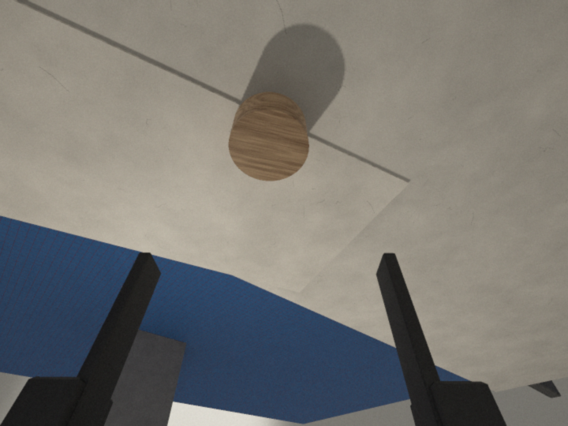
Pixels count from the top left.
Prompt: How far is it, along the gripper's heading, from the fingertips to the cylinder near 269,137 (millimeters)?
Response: 98 millimeters

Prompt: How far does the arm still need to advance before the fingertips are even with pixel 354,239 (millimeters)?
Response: 135 millimeters

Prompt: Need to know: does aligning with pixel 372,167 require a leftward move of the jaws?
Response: No

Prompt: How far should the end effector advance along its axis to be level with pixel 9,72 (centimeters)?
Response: 12.2 centimeters

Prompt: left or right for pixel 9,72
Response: Left

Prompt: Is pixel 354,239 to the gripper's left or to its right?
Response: Right

